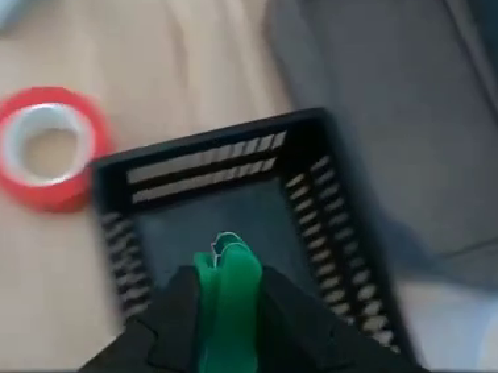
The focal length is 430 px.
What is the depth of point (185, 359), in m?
0.06
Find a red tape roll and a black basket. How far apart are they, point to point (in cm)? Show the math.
Red tape roll: at (45, 108), depth ≈ 21.1 cm
Black basket: at (252, 179), depth ≈ 22.8 cm
Offset in the image plane ≈ 11.0 cm
Depth offset = 22.8 − 21.1 = 1.7 cm
Straight-line distance = √(offset in the image plane² + depth offset²) = √(11.0² + 1.7²) = 11.1 cm
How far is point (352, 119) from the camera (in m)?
0.25
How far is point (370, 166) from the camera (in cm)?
24.1
